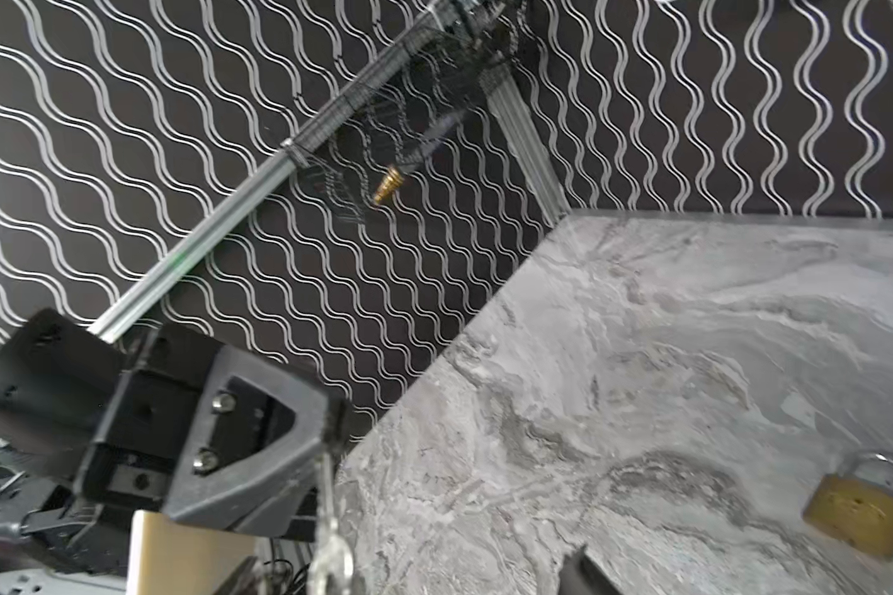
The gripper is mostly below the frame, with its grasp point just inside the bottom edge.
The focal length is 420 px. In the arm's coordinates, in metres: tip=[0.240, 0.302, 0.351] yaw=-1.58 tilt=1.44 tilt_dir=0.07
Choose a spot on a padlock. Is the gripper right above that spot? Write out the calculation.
Padlock: at (865, 512)
Where the gripper would land: below the image
Error right in the image ≈ 0.177 m
Error up in the image ≈ 0.127 m
Image right, in the arm's axes = (cos(yaw), sin(yaw)) = (cos(-1.58), sin(-1.58)) = (-0.009, -1.000)
Image up, in the arm's axes = (-sin(yaw), cos(yaw)) = (1.000, -0.009)
Move = error right × image right + error up × image up = 0.177 × (-0.009, -1.000) + 0.127 × (1.000, -0.009) = (0.125, -0.178) m
Goal = tip + move = (0.240, 0.302) + (0.125, -0.178) = (0.365, 0.124) m
Length of the move = √(0.125² + (-0.178)²) = 0.218 m
Lined up (within 0.02 m)? 0.218 ≥ 0.02, so no
